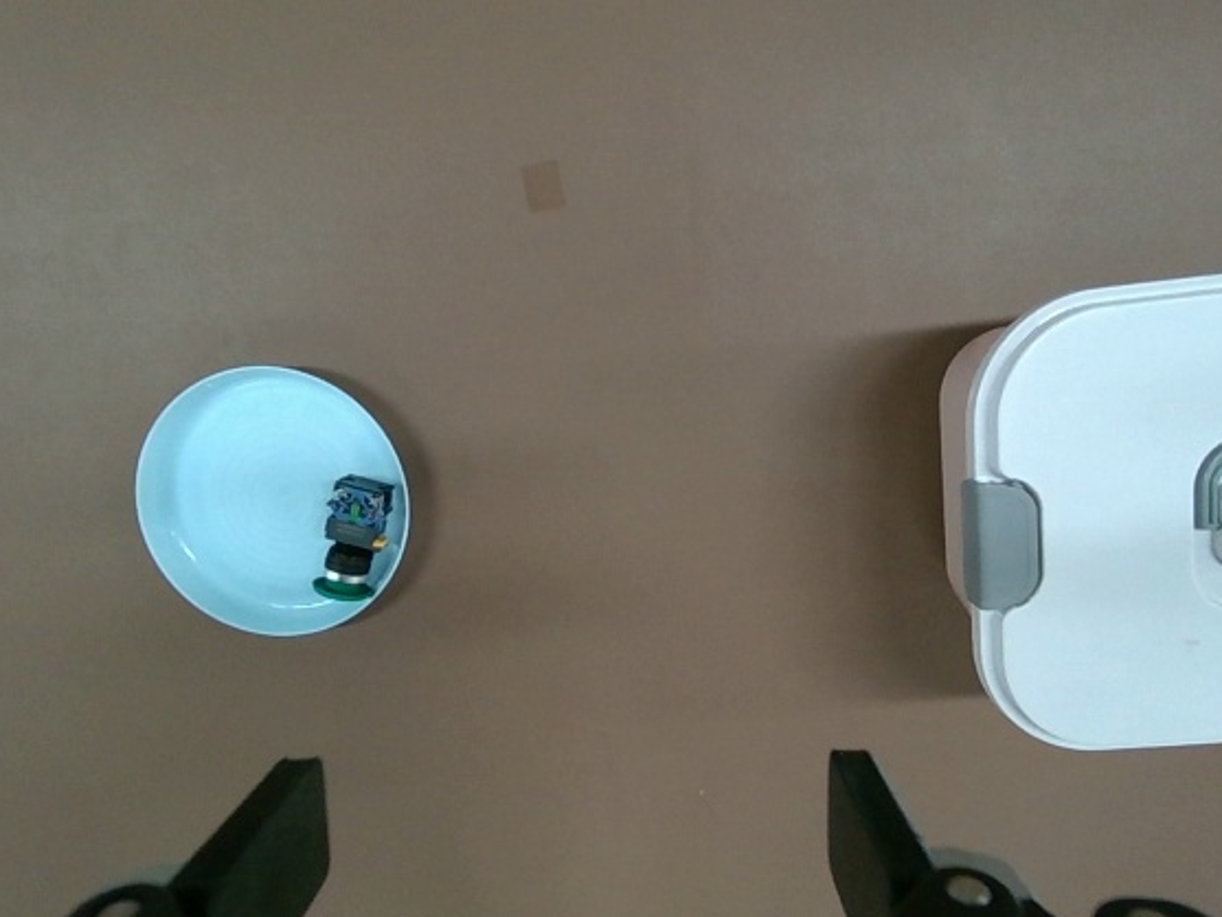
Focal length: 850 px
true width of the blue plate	18 centimeters
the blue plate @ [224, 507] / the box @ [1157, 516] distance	56 centimeters
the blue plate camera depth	58 centimeters
